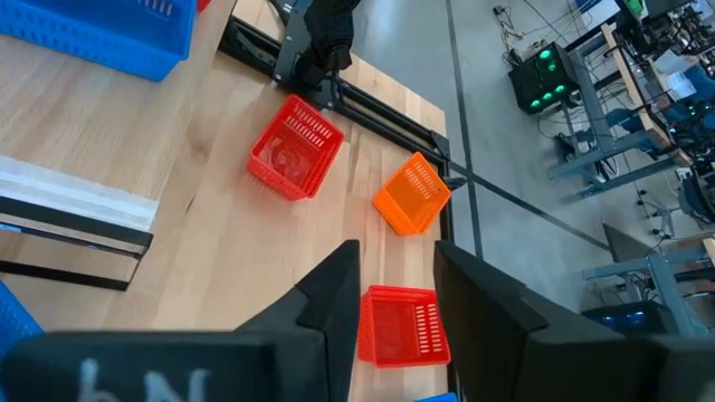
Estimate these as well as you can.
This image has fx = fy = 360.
In the wrist camera's image, what's the vertical gap between the blue basket located at (x=130, y=21) and the gripper's pointing direction?
A: 9.7cm up
B: 9.7cm down
-> A: 9.7cm up
What's the z-distance of the blue basket located at (x=130, y=21) from the camera?
A: 35.6cm
B: 18.5cm
-> A: 35.6cm
Say whether the blue basket located at (x=130, y=21) is left of the gripper.
A: Yes
B: No
-> A: Yes
